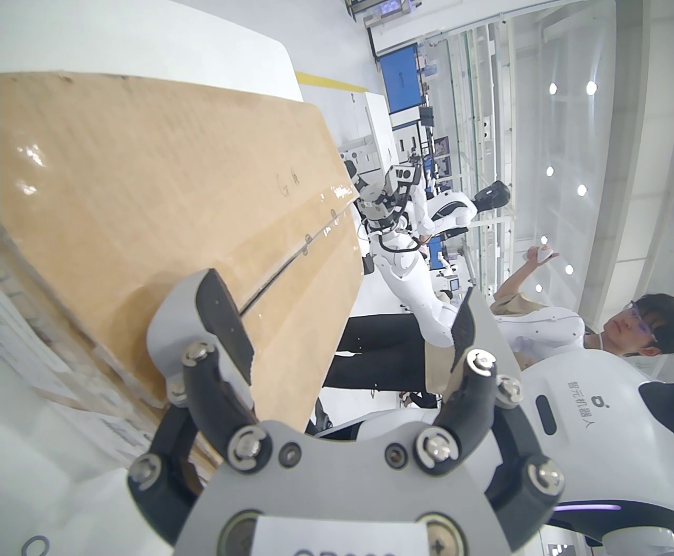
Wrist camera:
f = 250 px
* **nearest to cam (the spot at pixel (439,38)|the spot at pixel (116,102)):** the spot at pixel (116,102)
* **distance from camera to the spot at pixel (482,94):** 16.7 feet
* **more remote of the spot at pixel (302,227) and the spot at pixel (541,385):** the spot at pixel (541,385)
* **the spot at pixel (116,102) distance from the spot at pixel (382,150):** 5.5 feet
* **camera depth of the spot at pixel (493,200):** 6.0 feet
